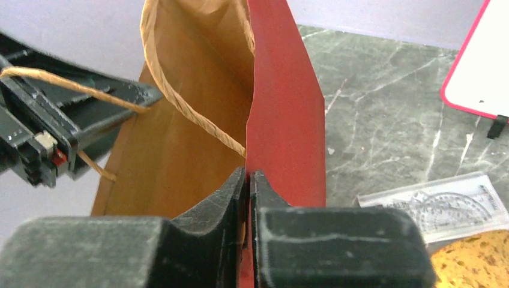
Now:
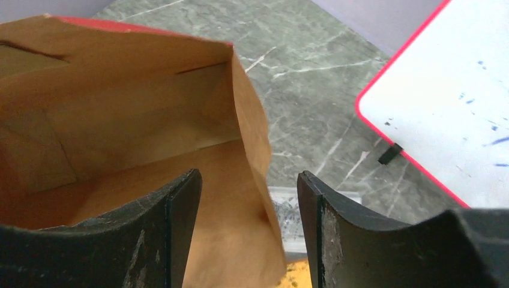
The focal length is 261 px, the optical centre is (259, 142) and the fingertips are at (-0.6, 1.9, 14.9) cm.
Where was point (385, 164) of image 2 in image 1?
[496, 138]
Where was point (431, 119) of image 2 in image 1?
out of view
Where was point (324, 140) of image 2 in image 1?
[424, 136]
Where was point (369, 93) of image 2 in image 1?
[452, 83]
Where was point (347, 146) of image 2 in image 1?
[449, 135]
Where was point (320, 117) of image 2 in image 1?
[411, 119]
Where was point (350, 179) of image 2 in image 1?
[466, 162]
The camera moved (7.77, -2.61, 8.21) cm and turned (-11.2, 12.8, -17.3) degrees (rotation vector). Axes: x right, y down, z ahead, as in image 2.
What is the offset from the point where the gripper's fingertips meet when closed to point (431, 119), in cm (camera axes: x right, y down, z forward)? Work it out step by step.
Match in image 1: out of view, so can't triangulate
Depth by eye ≈ 30.8 cm
Right of the camera ≈ 20.5 cm
Down from the camera ≈ -2.8 cm
From the fingertips = (right, down, depth) − fingertips = (20.5, -2.8, 30.8) − (-0.6, 1.9, 14.9) = (21.1, -4.7, 15.9) cm
Would closing now pinch that exact spot? no
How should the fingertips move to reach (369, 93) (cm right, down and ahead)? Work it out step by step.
Match in image 1: (452, 83)
Lens distortion: small, but the point shifts too little to triangulate reliably
Depth by eye ≈ 33.7 cm
Right of the camera = (x − centre x) × depth / focal length = (369 − 259) × 33.7 / 261 = 14.2 cm
Down from the camera = (y − centre y) × depth / focal length = (93 − 142) × 33.7 / 261 = -6.3 cm
From the fingertips = (right, down, depth) − fingertips = (14.2, -6.3, 33.7) − (-0.6, 1.9, 14.9) = (14.8, -8.2, 18.8) cm
Would closing now pinch that exact spot? no
